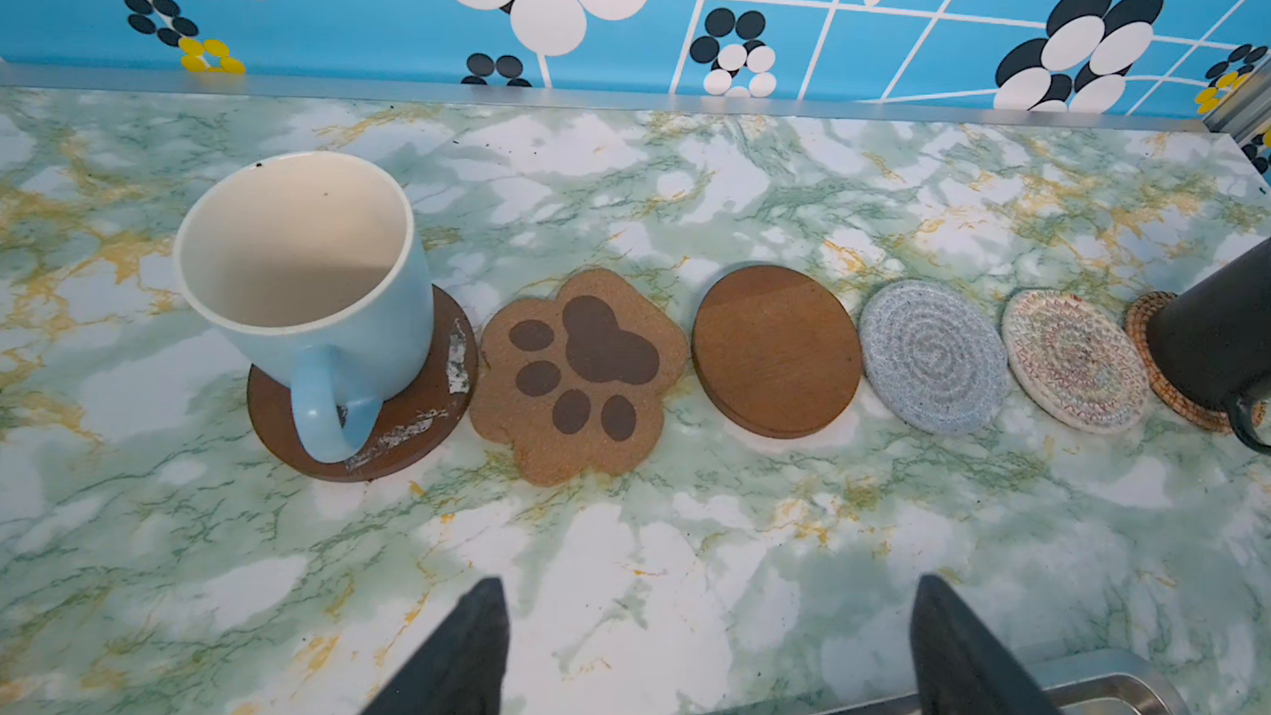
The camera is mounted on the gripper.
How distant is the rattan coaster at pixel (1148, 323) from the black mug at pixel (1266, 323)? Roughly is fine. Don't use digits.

Nine centimetres

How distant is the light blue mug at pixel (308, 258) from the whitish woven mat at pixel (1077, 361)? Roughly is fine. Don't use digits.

Forty-eight centimetres

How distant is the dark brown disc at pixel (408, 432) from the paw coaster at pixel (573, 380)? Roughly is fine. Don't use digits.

Nine centimetres

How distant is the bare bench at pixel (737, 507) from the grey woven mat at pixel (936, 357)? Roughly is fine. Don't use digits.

Seventeen centimetres

